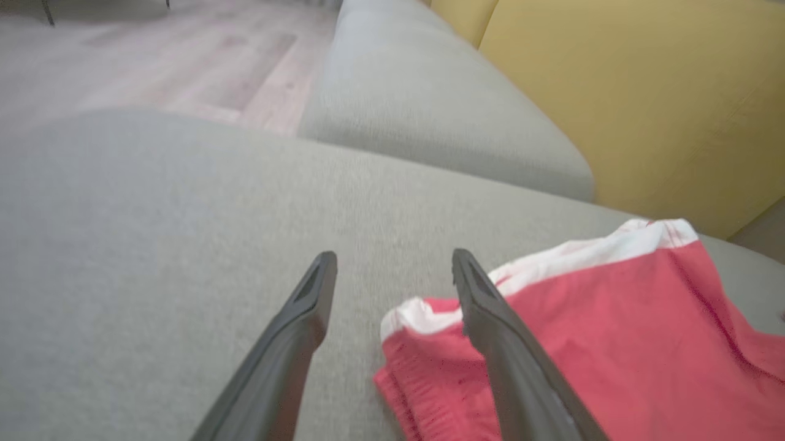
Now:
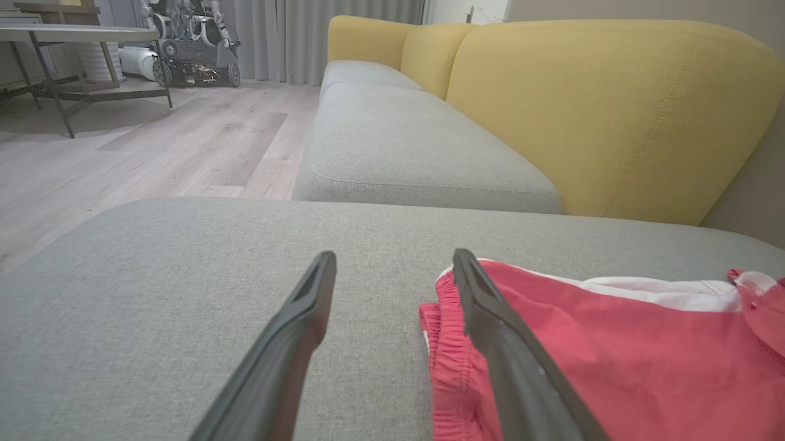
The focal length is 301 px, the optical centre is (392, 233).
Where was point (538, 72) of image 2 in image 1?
[599, 35]
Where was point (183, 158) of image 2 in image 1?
[176, 68]
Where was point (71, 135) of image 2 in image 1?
[51, 21]
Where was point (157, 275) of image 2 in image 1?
[113, 219]
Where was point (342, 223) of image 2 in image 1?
[363, 180]
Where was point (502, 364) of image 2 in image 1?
on the gripper
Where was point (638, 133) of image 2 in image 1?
[704, 129]
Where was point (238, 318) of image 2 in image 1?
[220, 299]
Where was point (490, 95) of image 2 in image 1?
[533, 52]
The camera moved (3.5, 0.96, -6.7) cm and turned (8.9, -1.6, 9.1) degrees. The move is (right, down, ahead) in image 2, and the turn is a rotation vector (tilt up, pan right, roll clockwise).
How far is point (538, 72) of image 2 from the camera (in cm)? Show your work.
Same point in image 1: (599, 35)
Lens distortion: too large to triangulate
Depth: about 79.4 cm
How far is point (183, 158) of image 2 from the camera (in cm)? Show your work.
Same point in image 1: (176, 68)
Lens distortion: small
With the camera's turn undone = (176, 68) rotated by (-8.9, 1.6, -9.1) degrees = (183, 159)
Parallax in y = 159 - 158 = 1 px, too small to triangulate
Depth: about 130.5 cm
